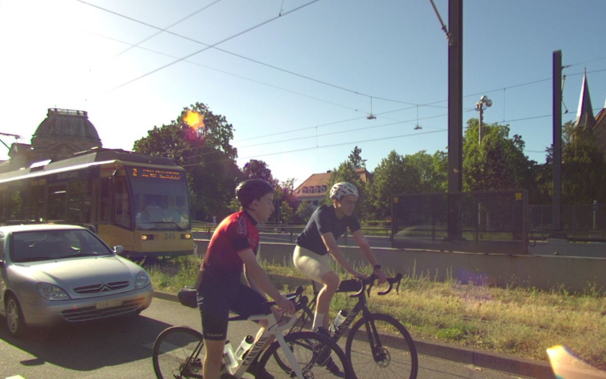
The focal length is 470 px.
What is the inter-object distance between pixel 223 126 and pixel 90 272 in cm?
7409

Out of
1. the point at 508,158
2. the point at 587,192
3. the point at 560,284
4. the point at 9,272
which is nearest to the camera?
the point at 9,272

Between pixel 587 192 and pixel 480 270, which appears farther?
pixel 587 192

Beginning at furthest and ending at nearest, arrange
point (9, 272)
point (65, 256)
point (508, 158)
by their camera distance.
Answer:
point (508, 158)
point (65, 256)
point (9, 272)

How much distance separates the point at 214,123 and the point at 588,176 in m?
54.7

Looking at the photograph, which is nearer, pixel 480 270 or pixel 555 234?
pixel 555 234

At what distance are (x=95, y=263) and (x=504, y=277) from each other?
7.26m

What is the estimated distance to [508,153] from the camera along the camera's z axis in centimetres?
3431

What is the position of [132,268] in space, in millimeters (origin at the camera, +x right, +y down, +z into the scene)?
(-2461, 1113, 6811)

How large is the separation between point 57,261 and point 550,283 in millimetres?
8186

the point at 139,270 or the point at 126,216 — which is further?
the point at 126,216

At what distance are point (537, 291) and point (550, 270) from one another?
466 mm

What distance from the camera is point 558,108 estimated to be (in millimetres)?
15712

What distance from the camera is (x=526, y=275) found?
8624mm

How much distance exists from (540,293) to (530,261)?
0.64 meters

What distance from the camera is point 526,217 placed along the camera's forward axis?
28.4 ft

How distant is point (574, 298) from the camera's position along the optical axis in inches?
293

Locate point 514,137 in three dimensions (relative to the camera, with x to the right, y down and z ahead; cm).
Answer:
(3331, -787, 7224)

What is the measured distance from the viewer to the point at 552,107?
624 inches

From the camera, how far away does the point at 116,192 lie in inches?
526

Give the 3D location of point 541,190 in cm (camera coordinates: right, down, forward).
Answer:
(3220, 14, 6166)

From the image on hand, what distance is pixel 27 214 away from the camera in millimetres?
17309

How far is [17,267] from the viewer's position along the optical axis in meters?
6.41
